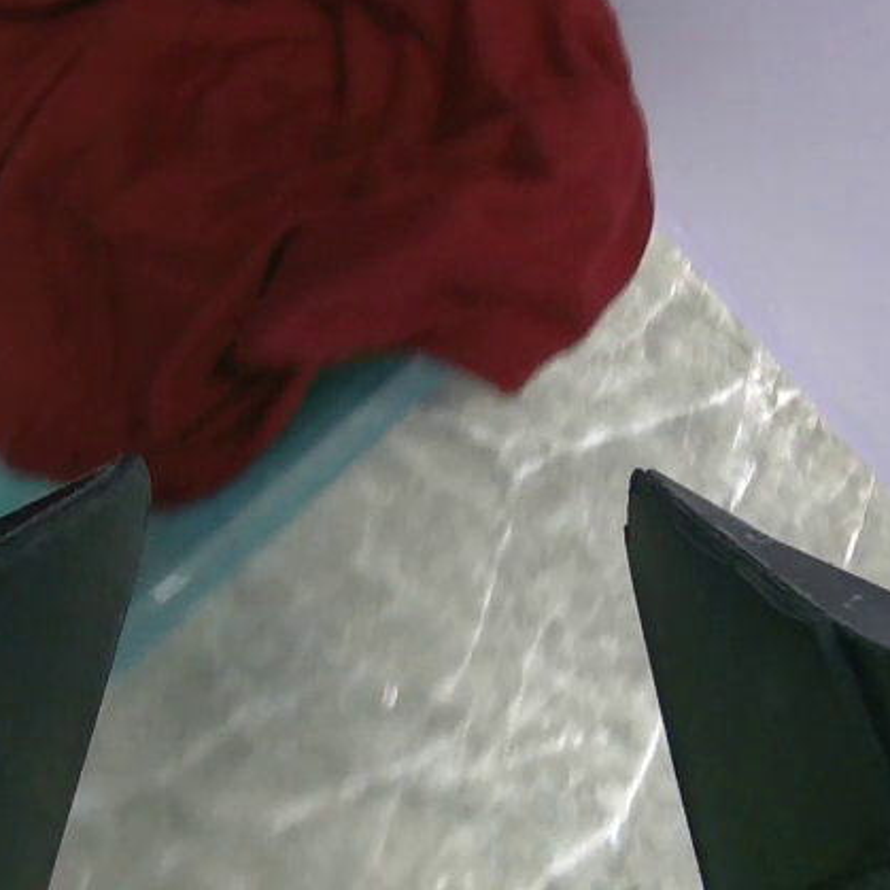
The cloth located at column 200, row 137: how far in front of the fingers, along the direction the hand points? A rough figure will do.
18 cm in the pointing direction.
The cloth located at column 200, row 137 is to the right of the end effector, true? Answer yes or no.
No
